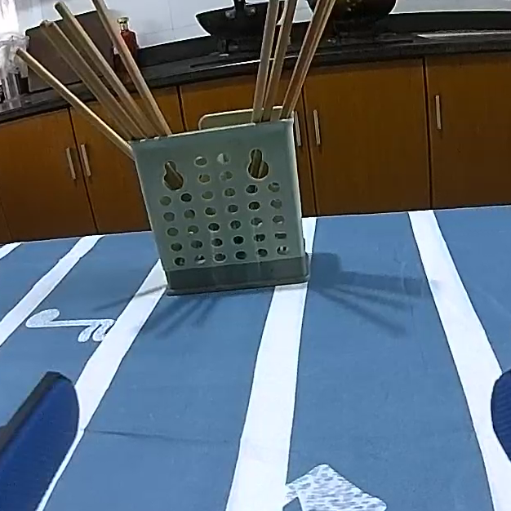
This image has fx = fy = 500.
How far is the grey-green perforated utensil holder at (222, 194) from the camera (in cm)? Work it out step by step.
Real span ~ 12.7 cm
Edges: (147, 210), (298, 193)
Span in the image = sqrt((298 - 147)**2 + (210 - 193)**2) = 152 px
Distance from the camera = focal length * real span / span in the image = 500 * 12.7 / 152 = 41.8 cm
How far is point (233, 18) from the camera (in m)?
1.535
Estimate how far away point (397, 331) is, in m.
0.349
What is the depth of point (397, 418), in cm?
26.9
